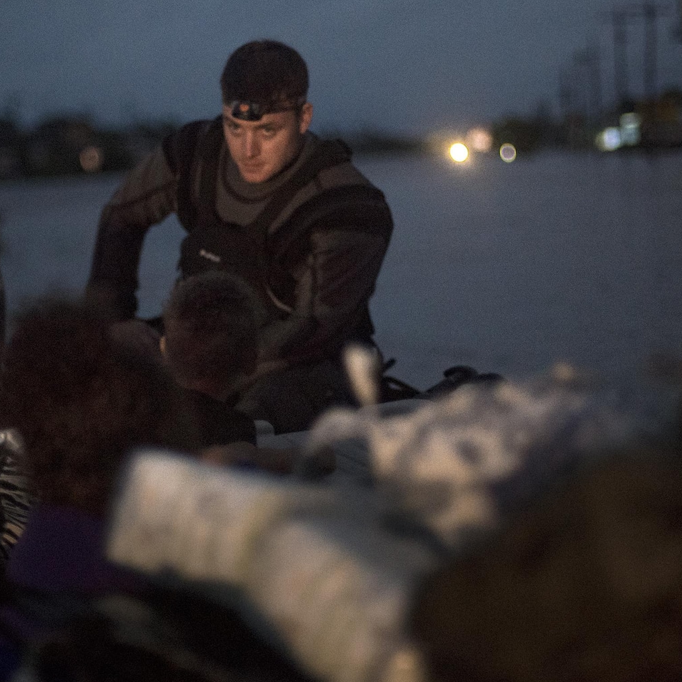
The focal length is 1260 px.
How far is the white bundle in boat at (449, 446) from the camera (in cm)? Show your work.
Edges: (308, 452), (595, 396)
Physical size ≈ 31.8 cm
Size in the image = √((595 − 308)² + (452 − 396)²) = 292 px
Distance from the camera = focal length × physical size ÷ size in the image = 1260 × 31.8 ÷ 292 = 137.2 cm
